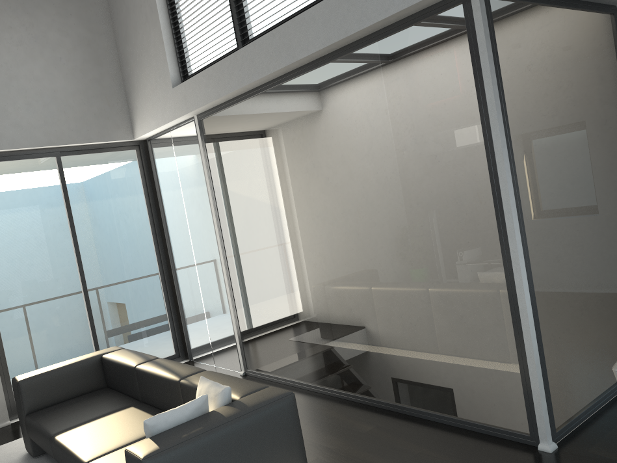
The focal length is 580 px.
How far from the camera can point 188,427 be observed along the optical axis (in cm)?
288

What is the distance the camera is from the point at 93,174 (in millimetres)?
6477

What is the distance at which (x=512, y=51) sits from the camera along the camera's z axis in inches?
135

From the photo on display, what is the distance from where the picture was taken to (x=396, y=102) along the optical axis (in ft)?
12.5

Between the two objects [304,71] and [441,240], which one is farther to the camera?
[304,71]

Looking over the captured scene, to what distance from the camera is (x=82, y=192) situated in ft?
21.0

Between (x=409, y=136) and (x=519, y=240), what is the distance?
3.22 ft

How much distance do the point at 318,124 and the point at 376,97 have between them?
2.07ft

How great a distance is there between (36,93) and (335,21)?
3716mm

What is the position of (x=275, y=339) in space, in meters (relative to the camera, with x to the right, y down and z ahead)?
(-0.31, 1.02, 5.42)

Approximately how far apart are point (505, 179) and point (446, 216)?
0.48 meters

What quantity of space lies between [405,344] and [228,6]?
3.26 m

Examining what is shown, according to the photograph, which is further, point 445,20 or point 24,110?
point 24,110

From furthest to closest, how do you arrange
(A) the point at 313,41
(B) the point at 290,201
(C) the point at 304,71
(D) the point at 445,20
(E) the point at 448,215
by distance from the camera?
1. (B) the point at 290,201
2. (C) the point at 304,71
3. (A) the point at 313,41
4. (E) the point at 448,215
5. (D) the point at 445,20

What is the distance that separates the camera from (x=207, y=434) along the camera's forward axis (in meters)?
2.83

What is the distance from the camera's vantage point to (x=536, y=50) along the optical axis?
3591mm

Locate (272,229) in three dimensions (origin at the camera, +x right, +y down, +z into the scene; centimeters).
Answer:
(-32, -2, 514)

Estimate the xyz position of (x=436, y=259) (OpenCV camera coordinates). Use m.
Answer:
(0.84, 0.18, 3.79)

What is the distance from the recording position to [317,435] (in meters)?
4.15

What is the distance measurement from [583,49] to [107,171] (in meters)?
4.96

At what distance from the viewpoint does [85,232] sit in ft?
20.9

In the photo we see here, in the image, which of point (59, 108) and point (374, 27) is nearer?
point (374, 27)

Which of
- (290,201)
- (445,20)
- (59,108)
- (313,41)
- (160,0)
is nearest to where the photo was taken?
(445,20)
